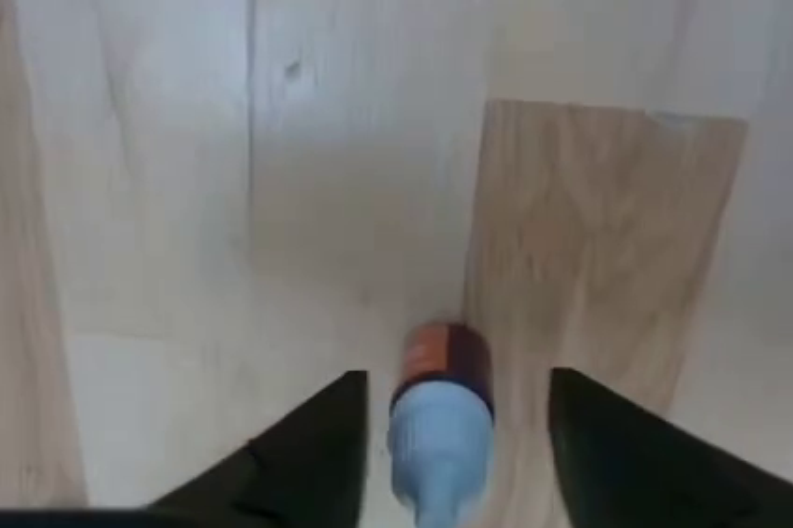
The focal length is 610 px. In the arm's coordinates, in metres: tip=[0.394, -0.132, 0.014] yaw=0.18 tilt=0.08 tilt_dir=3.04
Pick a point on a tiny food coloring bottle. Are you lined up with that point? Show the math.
Tiny food coloring bottle: pixel (442, 427)
Where the gripper would land: (464, 400)
Offset right in the image ≈ -0.003 m
Offset up in the image ≈ 0.004 m
Image right, in the arm's axes = (cos(yaw), sin(yaw)) = (cos(0.18), sin(0.18)) = (0.984, 0.179)
Image up, in the arm's axes = (-sin(yaw), cos(yaw)) = (-0.179, 0.984)
Move = offset right × image right + offset up × image up = -0.003 × (0.984, 0.179) + 0.004 × (-0.179, 0.984) = (-0.004, 0.003) m
New position = tip + move = (0.394, -0.132) + (-0.004, 0.003) = (0.390, -0.129) m
Distance to move = √((-0.004)² + 0.003²) = 0.005 m
Lined up (within 0.02 m)? 0.005 < 0.02, so yes
